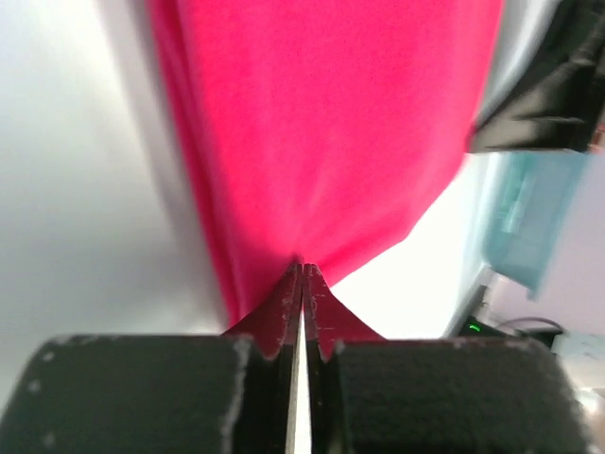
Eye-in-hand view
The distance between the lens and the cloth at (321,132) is 0.15m.
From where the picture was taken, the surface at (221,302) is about 0.14m away.
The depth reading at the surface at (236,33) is 0.10m.
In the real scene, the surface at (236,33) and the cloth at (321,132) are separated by 0.05m, point to point.
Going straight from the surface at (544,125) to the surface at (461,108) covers 0.07m.
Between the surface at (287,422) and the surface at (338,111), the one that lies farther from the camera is the surface at (338,111).
